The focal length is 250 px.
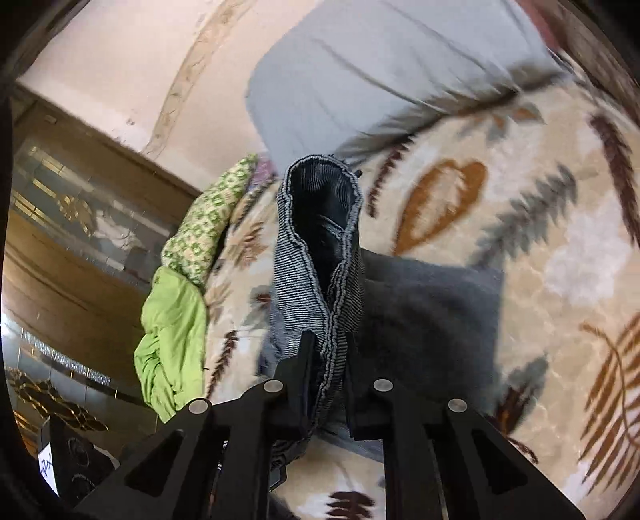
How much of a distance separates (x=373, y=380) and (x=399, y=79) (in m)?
0.417

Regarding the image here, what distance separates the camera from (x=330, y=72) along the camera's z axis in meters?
0.342

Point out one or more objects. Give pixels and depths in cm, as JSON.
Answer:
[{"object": "leaf-patterned blanket", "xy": [520, 224], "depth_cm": 20.0}]

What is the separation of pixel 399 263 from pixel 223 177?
724mm

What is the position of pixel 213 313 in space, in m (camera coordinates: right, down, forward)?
(-0.311, 0.109, 0.634)

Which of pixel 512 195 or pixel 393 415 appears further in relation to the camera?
pixel 512 195

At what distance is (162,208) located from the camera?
998 mm

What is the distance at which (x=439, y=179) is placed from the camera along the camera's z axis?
0.998 feet

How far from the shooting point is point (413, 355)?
0.217 m

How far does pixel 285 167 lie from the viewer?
484 millimetres

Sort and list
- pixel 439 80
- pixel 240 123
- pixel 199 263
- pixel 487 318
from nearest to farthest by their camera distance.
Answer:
pixel 487 318 < pixel 439 80 < pixel 199 263 < pixel 240 123

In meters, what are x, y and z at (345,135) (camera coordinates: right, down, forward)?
(0.037, -0.246, 0.389)

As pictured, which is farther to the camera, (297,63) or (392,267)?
(297,63)

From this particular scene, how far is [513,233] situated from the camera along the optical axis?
203 mm

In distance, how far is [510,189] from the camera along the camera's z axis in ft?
0.719

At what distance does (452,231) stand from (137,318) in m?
1.140

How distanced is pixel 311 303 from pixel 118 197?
1.269 m

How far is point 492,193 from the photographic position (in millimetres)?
237
